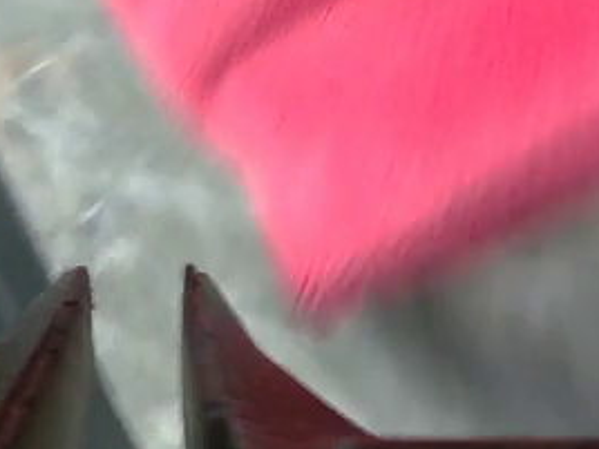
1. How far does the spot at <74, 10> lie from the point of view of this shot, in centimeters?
Around 19.8 centimeters
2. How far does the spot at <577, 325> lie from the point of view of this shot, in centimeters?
Around 12.4 centimeters
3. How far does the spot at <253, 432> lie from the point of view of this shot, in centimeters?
Around 8.2 centimeters
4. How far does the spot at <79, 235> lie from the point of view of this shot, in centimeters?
Around 25.3 centimeters
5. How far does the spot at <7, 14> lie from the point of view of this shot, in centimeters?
Around 22.9 centimeters
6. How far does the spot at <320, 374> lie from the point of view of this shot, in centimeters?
Around 18.0 centimeters
